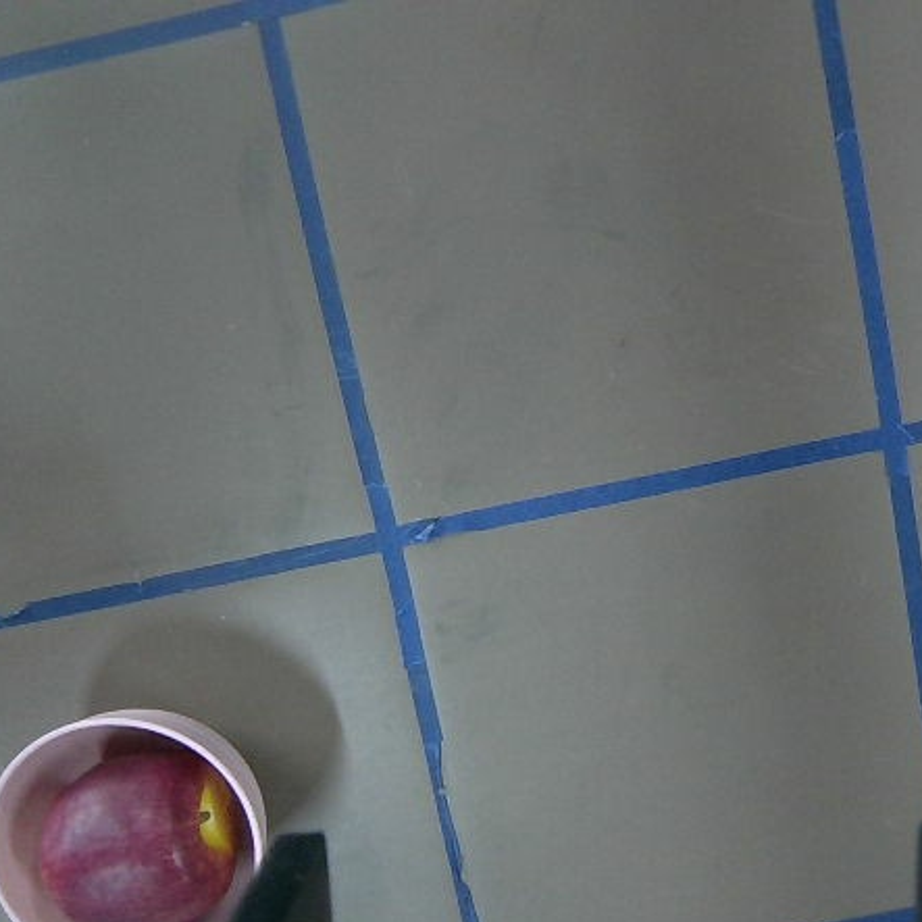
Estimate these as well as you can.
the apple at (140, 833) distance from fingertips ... 32 centimetres
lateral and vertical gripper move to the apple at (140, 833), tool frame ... 19 centimetres to the left / 11 centimetres down
